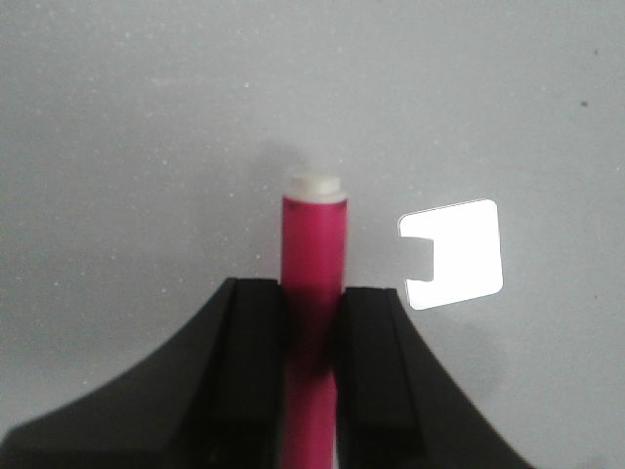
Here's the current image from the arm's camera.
How far does the surface at (x=567, y=60) lie from the point of view of this shot? [cm] Round it.
approx. 15 centimetres
Give me the range from the camera to the surface at (x=415, y=418). [cm] Round it.
approx. 7 centimetres
Quick one: depth of the surface at (x=290, y=413)? [cm] Round it.
approx. 11 centimetres
Which is nearer in depth, the surface at (x=515, y=420) or the surface at (x=159, y=90)?
the surface at (x=159, y=90)
If you stretched a string from the surface at (x=567, y=60) straight to the surface at (x=290, y=413), how long would it be? [cm] Round it.
approx. 13 centimetres
I want to know how far the surface at (x=415, y=418) is from the surface at (x=528, y=316). [cm] Round it.
approx. 11 centimetres
